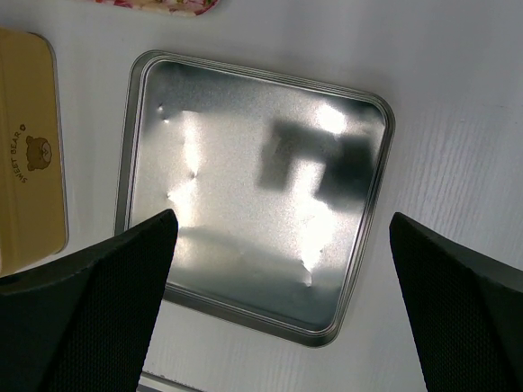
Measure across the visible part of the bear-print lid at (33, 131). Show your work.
True span ~ 17.1 cm
Edges: (33, 34), (33, 262)
Apparent span = 262 - 34 = 228 px
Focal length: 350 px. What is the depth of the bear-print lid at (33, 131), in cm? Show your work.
Depth = focal length * true span / apparent span = 350 * 17.1 / 228 = 26.3 cm
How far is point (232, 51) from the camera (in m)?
0.241
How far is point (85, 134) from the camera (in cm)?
27.6
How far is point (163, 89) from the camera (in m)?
0.256
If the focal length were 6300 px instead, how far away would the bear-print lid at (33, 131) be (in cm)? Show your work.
Depth = focal length * true span / apparent span = 6300 * 17.1 / 228 = 472.5 cm
